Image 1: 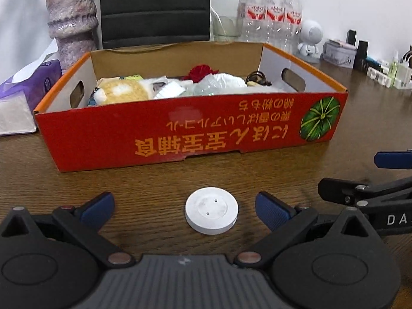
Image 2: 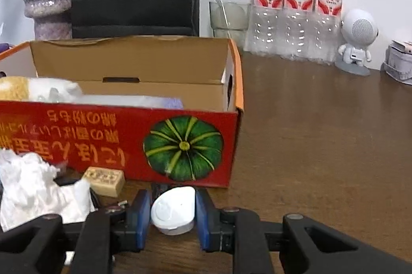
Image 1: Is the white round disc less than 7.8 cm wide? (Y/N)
Y
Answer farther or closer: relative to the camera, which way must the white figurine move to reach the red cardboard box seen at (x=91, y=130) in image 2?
Closer
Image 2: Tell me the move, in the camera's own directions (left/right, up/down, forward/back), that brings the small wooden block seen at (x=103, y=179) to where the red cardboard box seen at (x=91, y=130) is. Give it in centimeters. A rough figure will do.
Left: 1 cm, up: 4 cm, back: 0 cm
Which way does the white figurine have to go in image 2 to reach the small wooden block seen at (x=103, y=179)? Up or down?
Down
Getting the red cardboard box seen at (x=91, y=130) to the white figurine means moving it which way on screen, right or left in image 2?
Right
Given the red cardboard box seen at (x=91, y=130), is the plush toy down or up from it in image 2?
Up
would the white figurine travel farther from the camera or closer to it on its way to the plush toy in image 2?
Closer
